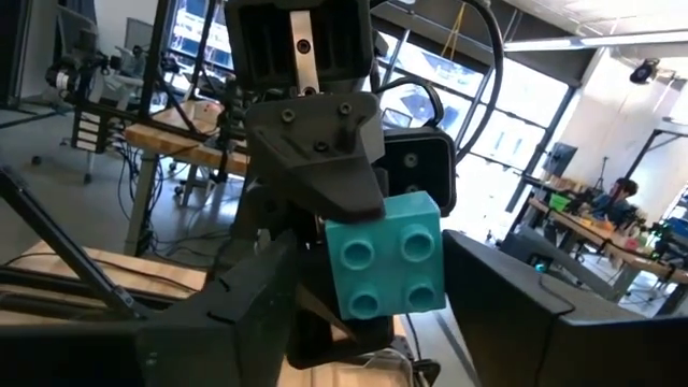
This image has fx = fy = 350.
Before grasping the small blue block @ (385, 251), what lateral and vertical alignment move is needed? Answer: 0.1 cm to the right and 0.8 cm up in the gripper's own frame.
